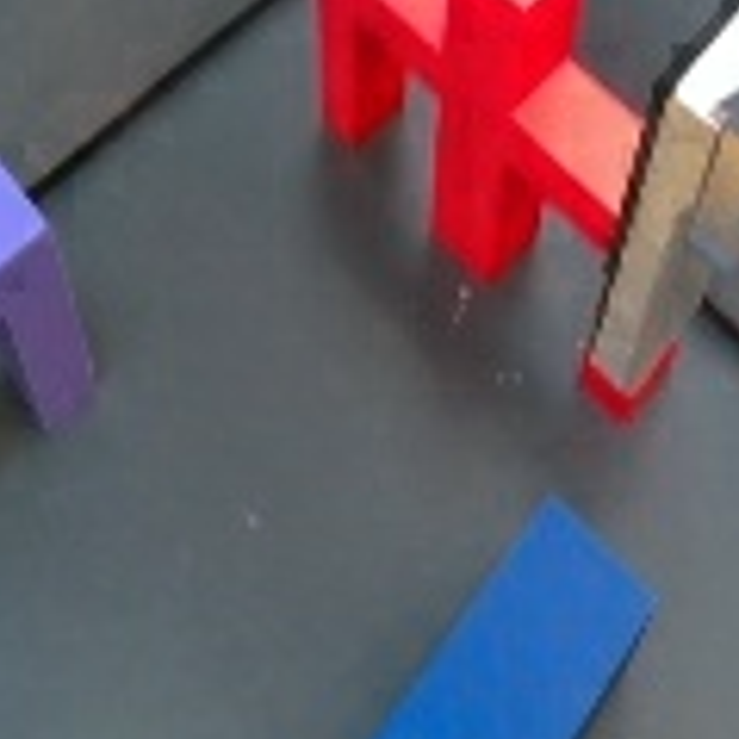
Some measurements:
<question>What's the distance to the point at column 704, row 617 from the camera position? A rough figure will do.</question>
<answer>That's 31 cm.</answer>
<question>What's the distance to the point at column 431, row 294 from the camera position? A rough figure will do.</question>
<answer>That's 36 cm.</answer>
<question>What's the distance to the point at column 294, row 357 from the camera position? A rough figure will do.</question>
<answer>That's 35 cm.</answer>
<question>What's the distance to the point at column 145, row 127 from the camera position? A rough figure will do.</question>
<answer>That's 39 cm.</answer>
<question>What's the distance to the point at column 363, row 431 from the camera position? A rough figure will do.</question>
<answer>That's 34 cm.</answer>
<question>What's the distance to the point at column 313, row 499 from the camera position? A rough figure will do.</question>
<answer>That's 32 cm.</answer>
